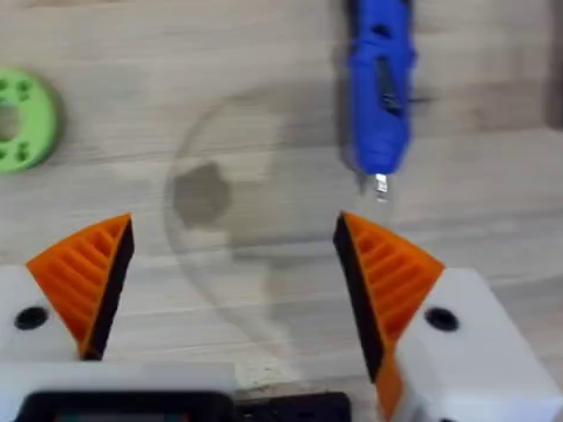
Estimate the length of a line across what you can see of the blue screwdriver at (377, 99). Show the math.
Physical size ~ 4.4 cm
Edge pixels: (350, 100), (408, 99)
Size in the image = sqrt((408 - 350)**2 + (100 - 99)**2) = 58 px
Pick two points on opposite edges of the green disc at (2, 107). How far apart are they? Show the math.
Physical size ~ 8.7 cm
Edge pixels: (2, 68), (2, 171)
Size in the image = 171 - 68 = 103 px
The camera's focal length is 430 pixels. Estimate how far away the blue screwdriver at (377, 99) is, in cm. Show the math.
Depth = focal length * physical size / size in the image = 430 * 4.4 / 58 = 32.6 cm
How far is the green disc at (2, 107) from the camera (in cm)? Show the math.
Depth = focal length * physical size / size in the image = 430 * 8.7 / 103 = 36.3 cm
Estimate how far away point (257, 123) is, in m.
0.385
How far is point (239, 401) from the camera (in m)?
0.423
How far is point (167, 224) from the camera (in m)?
0.399
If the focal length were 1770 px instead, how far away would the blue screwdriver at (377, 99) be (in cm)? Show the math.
Depth = focal length * physical size / size in the image = 1770 * 4.4 / 58 = 134.3 cm
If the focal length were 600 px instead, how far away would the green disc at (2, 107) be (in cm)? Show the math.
Depth = focal length * physical size / size in the image = 600 * 8.7 / 103 = 50.7 cm
